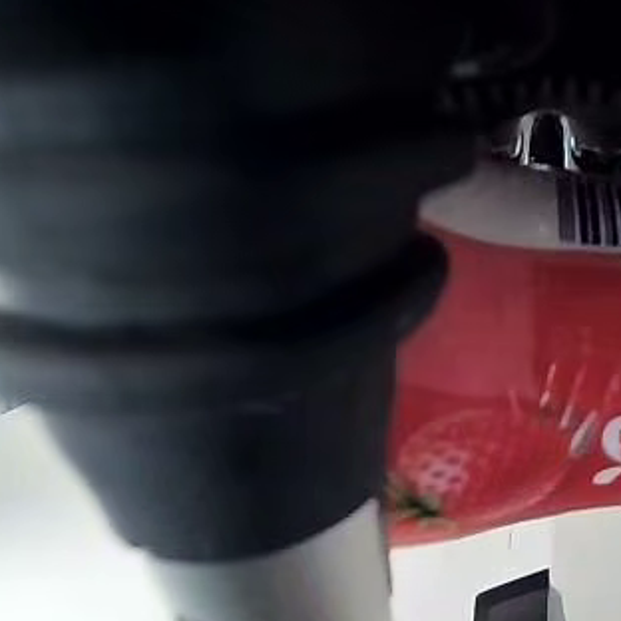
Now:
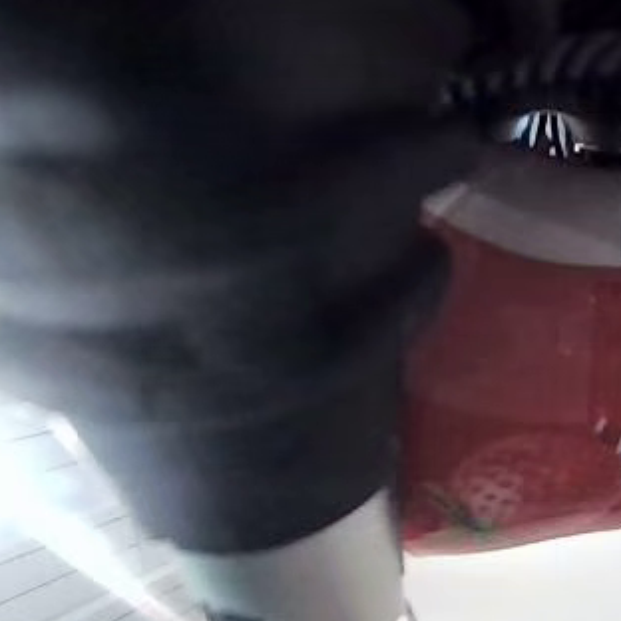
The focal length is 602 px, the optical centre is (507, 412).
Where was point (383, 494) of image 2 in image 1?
on the gripper
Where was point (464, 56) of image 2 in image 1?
on the gripper
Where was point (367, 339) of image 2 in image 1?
on the gripper
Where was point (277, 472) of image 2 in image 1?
on the gripper
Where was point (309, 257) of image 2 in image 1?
on the gripper
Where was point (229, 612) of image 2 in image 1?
on the gripper
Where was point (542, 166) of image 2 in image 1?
on the gripper
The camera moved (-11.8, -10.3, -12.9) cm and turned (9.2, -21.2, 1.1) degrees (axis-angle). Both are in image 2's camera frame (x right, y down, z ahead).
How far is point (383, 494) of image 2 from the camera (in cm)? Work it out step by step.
In image 1: it moves with the camera, so can't triangulate
Depth by eye ~ 7.5 cm
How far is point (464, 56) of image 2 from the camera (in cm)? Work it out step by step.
In image 1: it moves with the camera, so can't triangulate
Depth by eye ~ 6.2 cm
